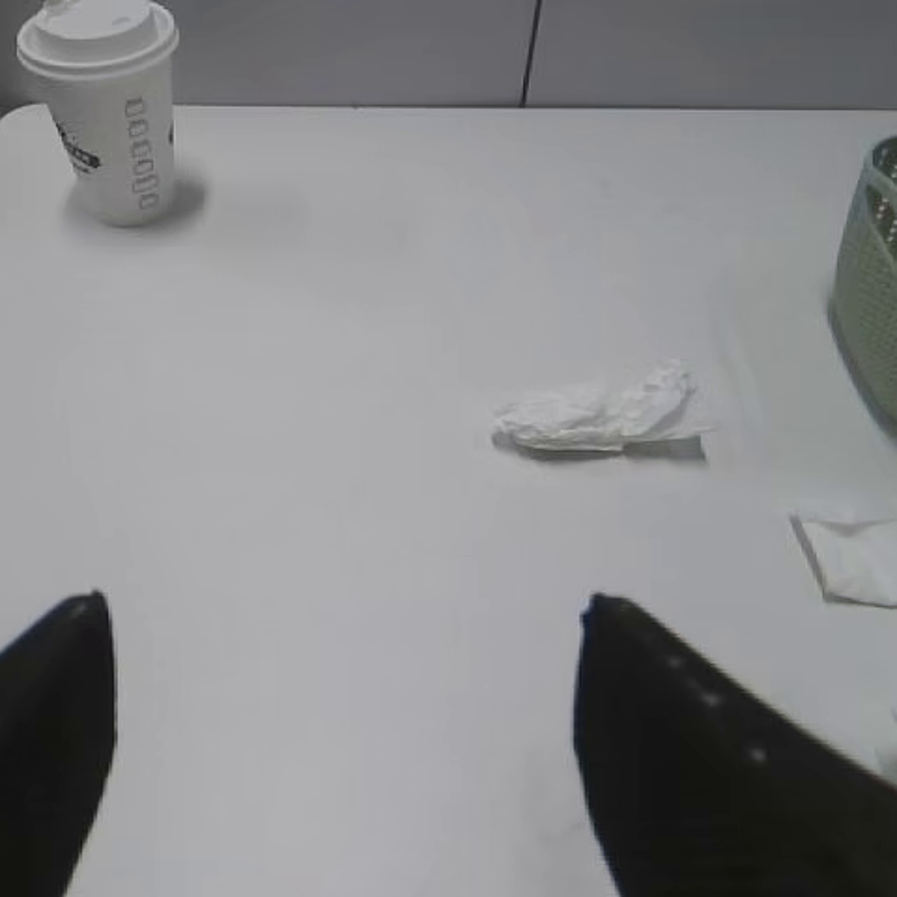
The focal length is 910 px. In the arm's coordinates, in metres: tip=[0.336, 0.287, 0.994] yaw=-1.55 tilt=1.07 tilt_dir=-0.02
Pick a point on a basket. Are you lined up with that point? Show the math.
Basket: at (875, 299)
Spot straight below the gripper: below the image
Gap right in the image ~ 0.262 m
Gap up in the image ~ 0.274 m
Image right, in the arm's axes = (cos(yaw), sin(yaw)) = (cos(-1.55), sin(-1.55)) = (0.021, -1.000)
Image up, in the arm's axes = (-sin(yaw), cos(yaw)) = (1.000, 0.021)
Move = gap right * image right + gap up * image up = 0.262 * (0.021, -1.000) + 0.274 * (1.000, 0.021) = (0.280, -0.256) m
Goal = tip + move = (0.336, 0.287) + (0.280, -0.256) = (0.616, 0.031) m
Length of the move = sqrt(0.280**2 + (-0.256)**2) = 0.379 m
Lined up (within 0.02 m)? 0.379 >= 0.02, so no
